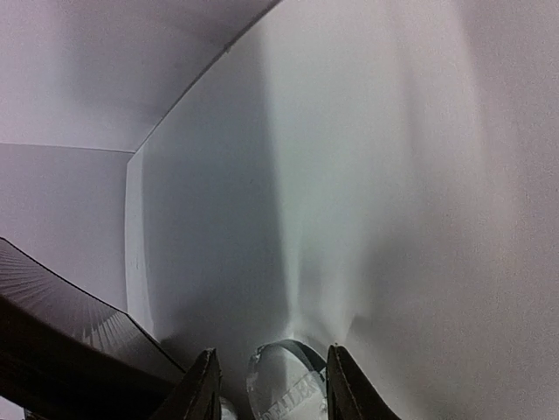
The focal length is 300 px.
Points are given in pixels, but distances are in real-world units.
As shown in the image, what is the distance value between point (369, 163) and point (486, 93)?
0.154 feet

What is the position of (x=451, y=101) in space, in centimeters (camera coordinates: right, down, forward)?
(5.3, -3.2, 7.4)

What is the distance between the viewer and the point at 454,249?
0.074m

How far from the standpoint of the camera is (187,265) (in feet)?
0.811

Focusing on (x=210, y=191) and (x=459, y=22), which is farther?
(x=210, y=191)

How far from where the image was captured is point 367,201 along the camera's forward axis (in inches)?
3.97

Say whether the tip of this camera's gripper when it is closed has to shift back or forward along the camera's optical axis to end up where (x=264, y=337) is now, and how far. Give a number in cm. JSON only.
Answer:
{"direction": "forward", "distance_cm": 5.6}

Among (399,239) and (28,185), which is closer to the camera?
(399,239)

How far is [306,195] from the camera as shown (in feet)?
0.419

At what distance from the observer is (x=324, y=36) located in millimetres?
119

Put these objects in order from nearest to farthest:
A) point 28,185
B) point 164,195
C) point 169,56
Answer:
point 169,56 < point 164,195 < point 28,185

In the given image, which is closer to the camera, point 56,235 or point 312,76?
point 312,76

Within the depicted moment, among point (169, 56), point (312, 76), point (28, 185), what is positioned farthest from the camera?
point (28, 185)

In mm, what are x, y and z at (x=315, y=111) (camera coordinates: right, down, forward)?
(18, -43, 124)

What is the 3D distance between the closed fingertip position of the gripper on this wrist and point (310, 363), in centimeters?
2.7

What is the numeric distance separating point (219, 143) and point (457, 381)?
188mm

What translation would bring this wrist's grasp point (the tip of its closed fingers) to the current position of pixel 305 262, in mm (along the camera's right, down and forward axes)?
(14, -30, 33)

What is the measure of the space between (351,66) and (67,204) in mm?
604

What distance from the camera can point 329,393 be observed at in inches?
3.38

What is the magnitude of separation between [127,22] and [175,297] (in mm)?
246

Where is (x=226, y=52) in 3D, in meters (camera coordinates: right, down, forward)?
(-0.035, -0.119, 0.203)

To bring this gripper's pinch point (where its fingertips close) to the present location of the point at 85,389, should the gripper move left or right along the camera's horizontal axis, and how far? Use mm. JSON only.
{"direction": "left", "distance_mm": 64}

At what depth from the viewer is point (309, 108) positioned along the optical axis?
12.7 centimetres

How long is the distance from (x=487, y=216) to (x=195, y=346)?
0.780 ft

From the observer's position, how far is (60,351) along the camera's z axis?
0.257ft

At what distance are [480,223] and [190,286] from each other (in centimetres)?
22.2

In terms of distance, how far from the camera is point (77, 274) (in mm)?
516
